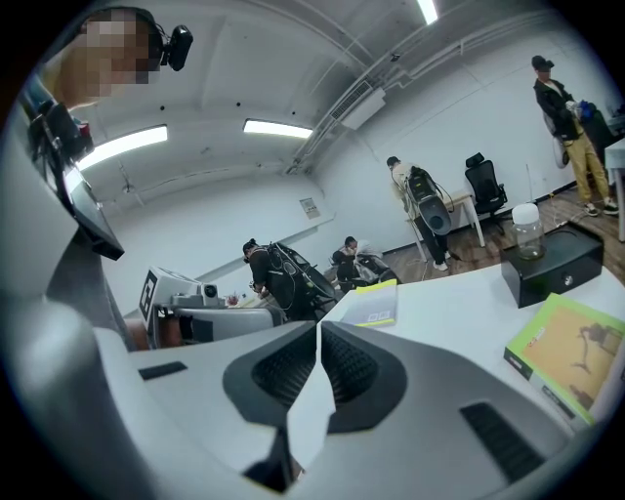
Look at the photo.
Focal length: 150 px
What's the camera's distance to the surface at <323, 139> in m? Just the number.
2.80
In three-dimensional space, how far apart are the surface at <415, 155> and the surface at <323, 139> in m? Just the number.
1.93
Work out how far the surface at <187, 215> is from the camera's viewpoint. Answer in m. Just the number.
2.02
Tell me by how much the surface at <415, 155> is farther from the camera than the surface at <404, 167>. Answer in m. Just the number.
0.67
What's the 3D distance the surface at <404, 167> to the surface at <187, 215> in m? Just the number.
3.41
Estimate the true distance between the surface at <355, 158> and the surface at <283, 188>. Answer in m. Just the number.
1.84
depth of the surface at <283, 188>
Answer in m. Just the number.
3.35
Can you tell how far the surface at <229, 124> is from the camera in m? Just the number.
1.65
